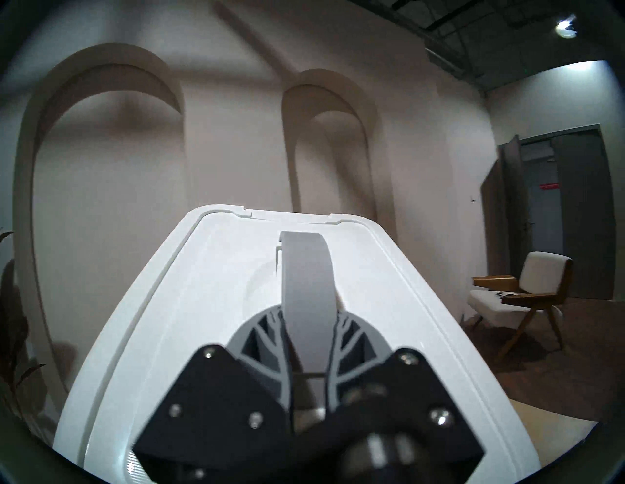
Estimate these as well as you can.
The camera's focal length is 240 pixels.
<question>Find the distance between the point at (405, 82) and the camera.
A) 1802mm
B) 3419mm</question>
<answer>A) 1802mm</answer>
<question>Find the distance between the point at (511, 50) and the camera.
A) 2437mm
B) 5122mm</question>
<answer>A) 2437mm</answer>
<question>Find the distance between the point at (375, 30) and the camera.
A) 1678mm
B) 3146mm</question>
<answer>A) 1678mm</answer>
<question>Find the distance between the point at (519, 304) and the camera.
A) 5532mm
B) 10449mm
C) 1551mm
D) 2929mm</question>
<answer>C) 1551mm</answer>
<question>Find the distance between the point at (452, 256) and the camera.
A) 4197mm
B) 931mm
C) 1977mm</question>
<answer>C) 1977mm</answer>
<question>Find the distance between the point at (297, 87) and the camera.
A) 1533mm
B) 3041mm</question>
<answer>A) 1533mm</answer>
